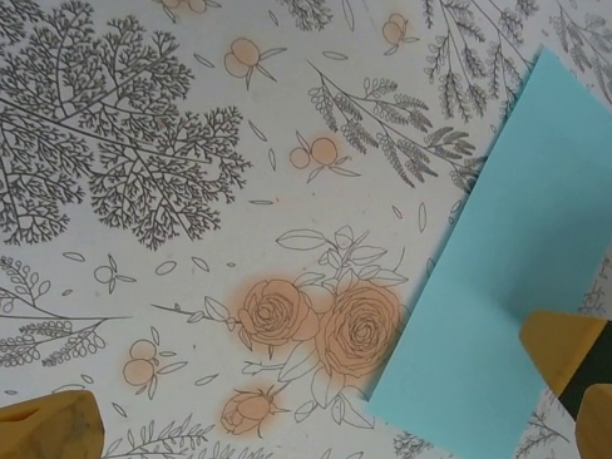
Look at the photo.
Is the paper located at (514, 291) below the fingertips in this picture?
no
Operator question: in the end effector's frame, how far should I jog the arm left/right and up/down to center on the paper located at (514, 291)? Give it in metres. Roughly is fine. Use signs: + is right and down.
(0.09, 0.06)
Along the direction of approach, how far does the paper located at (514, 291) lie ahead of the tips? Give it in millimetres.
144
